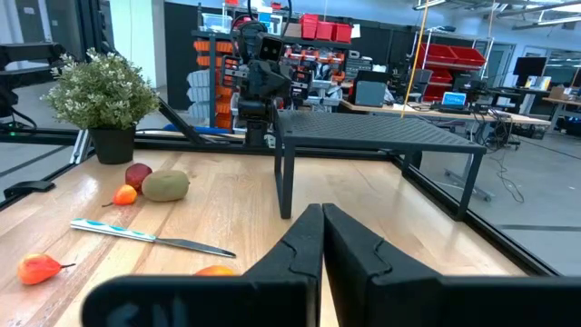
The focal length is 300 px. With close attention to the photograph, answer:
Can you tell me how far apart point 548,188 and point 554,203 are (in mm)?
506

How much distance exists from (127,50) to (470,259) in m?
5.656

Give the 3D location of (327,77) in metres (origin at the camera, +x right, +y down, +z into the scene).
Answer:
(0.291, -0.732, 2.458)

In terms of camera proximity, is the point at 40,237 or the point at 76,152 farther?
the point at 76,152

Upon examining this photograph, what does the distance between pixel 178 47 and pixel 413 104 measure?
360.7 centimetres

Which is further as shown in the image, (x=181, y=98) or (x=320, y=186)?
(x=181, y=98)

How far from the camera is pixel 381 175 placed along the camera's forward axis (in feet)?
2.282

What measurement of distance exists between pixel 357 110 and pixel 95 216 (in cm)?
215.7

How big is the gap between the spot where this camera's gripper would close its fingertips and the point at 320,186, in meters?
0.499

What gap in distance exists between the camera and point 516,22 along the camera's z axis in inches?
188.23

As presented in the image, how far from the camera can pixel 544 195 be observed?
3049 millimetres

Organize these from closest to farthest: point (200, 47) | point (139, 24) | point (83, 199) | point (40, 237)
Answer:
point (40, 237), point (83, 199), point (200, 47), point (139, 24)

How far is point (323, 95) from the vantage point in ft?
8.045

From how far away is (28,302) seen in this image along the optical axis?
280 mm

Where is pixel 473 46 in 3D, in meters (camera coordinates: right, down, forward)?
(3.096, -2.022, 4.960)

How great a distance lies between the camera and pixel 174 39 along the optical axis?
448.3cm

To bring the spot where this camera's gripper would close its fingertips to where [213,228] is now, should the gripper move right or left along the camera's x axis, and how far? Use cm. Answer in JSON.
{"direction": "left", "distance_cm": 12.5}

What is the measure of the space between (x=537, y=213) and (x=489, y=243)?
2.934 metres

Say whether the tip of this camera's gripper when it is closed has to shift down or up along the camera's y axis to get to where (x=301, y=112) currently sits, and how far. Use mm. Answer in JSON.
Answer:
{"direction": "up", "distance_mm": 127}

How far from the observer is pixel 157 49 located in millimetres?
4711

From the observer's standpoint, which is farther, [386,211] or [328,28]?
[328,28]

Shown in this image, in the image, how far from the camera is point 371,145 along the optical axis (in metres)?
0.436

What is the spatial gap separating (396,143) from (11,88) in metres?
0.859

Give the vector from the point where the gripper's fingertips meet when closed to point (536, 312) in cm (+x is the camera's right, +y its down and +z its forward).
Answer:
(1.9, -0.1, -7.4)

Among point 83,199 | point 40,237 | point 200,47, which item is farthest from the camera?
point 200,47

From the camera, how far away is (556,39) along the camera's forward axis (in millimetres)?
4733

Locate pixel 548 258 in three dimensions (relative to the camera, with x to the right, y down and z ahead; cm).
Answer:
(173.5, 63.3, 196.0)
